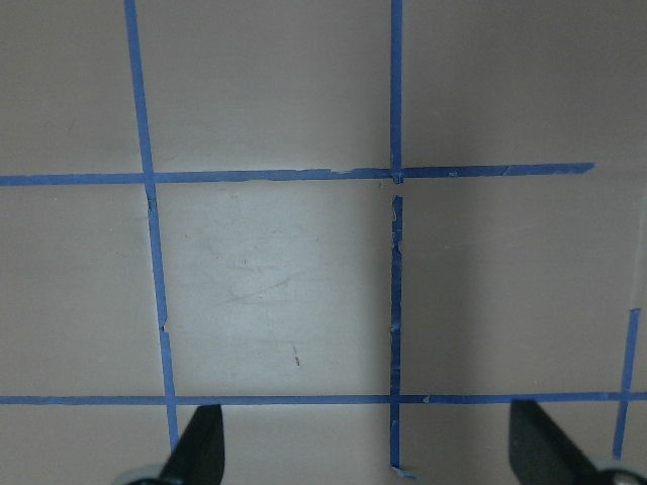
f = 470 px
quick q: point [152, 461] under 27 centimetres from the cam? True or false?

false

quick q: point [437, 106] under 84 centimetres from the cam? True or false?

true

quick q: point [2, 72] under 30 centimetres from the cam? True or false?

false

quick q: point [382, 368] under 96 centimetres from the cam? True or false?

true

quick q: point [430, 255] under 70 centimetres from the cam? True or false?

true

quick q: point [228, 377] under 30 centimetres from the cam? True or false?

false

